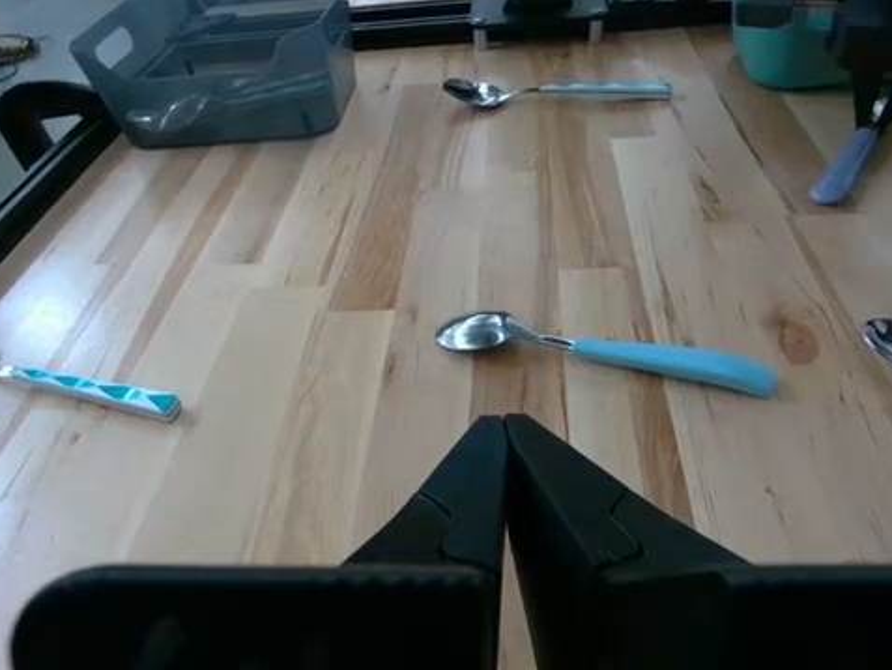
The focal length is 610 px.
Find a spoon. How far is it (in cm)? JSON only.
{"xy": [475, 332], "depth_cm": 30.1}
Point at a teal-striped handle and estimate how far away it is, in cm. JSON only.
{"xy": [156, 405], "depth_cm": 28.5}
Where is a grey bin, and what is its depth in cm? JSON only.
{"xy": [251, 43], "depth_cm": 57.9}
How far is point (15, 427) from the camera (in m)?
0.294
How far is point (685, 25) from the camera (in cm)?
55.8
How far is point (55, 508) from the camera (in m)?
0.260
